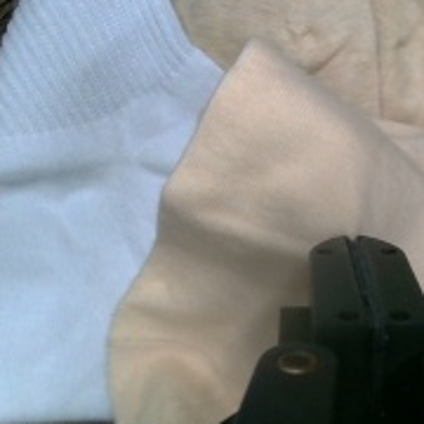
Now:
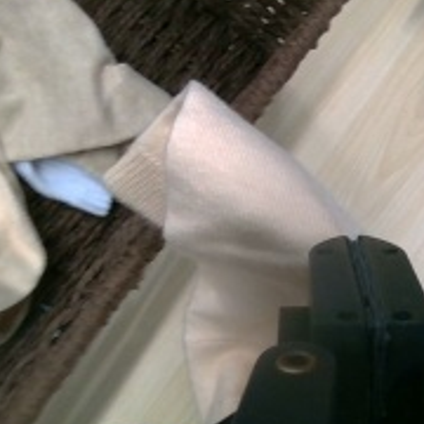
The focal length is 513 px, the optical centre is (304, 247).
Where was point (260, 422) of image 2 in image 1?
on the gripper
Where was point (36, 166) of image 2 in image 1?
hidden
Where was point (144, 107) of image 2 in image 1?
out of view
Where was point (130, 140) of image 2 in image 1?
out of view
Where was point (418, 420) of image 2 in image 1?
on the gripper
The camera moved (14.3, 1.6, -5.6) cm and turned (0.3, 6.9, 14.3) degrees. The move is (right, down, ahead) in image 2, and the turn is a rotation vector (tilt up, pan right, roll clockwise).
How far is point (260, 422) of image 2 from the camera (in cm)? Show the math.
In image 1: it moves with the camera, so can't triangulate
Depth ≈ 6.1 cm
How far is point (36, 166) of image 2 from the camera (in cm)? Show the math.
In image 1: hidden, so can't triangulate
Depth ≈ 24.9 cm
